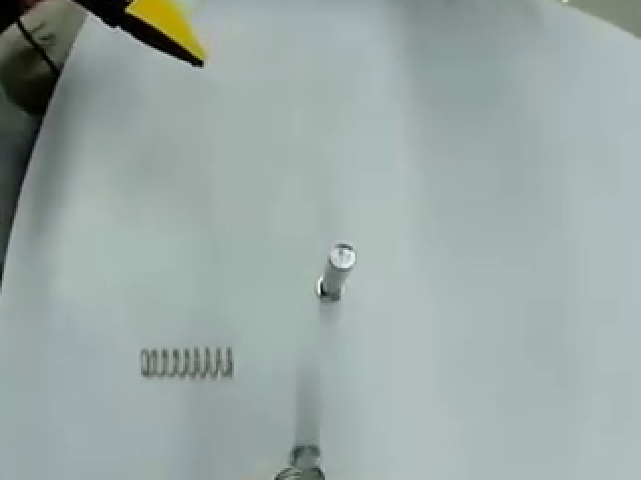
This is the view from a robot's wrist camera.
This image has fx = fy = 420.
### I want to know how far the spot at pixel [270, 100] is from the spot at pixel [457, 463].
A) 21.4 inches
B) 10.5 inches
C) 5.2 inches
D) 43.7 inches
B)

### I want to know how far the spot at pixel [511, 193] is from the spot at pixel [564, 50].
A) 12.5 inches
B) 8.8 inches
B)

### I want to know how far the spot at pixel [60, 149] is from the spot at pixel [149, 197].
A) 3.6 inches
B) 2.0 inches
A)

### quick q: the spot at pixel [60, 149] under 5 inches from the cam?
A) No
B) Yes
A)

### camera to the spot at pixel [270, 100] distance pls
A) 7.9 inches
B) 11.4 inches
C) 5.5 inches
B)

